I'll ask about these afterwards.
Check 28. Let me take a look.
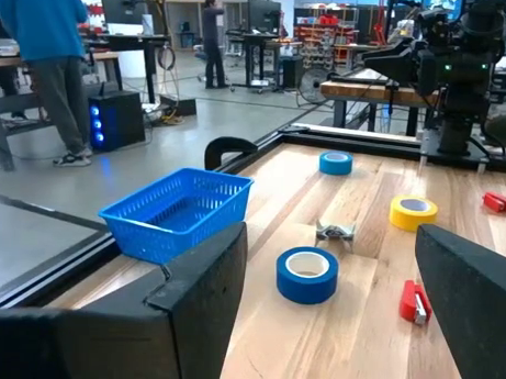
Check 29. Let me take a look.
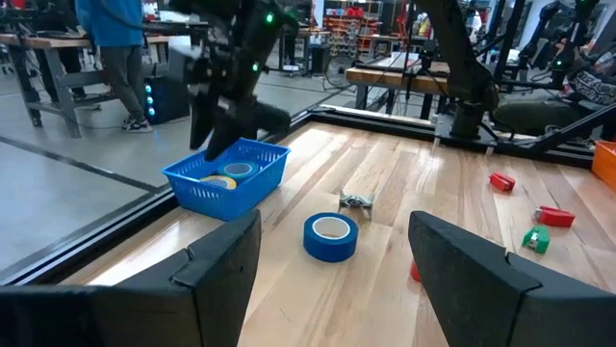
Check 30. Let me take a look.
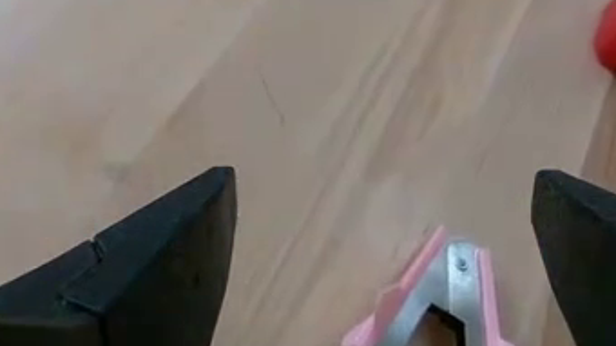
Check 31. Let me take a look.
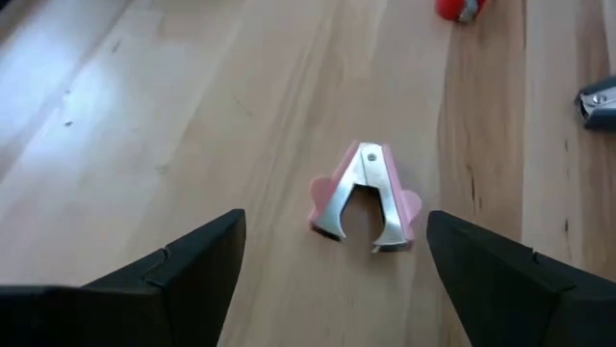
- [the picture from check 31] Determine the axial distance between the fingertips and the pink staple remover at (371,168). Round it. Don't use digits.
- four centimetres
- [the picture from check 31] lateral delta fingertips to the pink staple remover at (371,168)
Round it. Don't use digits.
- two centimetres right
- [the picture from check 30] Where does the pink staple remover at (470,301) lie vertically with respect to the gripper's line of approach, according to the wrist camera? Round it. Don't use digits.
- six centimetres down
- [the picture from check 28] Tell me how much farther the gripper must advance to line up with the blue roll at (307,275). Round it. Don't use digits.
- twenty-one centimetres
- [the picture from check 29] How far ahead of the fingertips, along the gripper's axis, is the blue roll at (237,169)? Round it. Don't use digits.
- thirty-eight centimetres
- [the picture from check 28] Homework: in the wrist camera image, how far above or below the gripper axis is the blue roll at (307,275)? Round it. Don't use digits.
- fifteen centimetres down
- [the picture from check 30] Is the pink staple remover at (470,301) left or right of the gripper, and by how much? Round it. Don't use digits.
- three centimetres right
